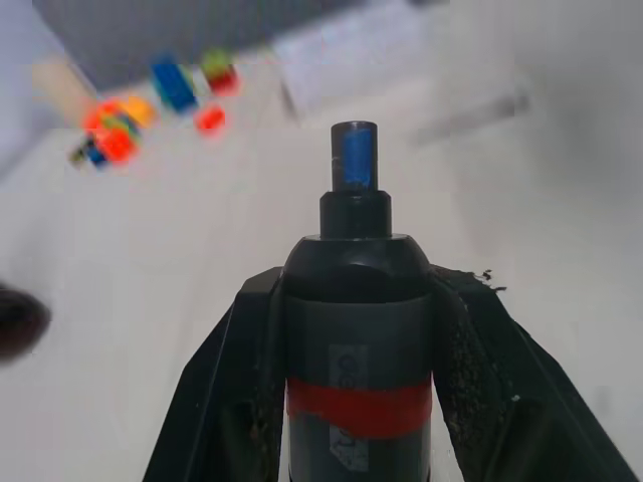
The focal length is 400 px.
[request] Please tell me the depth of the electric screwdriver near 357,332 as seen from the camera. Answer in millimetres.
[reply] 78
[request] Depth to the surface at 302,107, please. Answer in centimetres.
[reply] 40.9
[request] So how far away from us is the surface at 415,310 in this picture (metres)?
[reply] 0.080
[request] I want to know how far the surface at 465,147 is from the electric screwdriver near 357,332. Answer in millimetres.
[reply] 278
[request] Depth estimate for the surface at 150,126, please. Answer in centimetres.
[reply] 51.8
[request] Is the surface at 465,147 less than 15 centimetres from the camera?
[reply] Nope
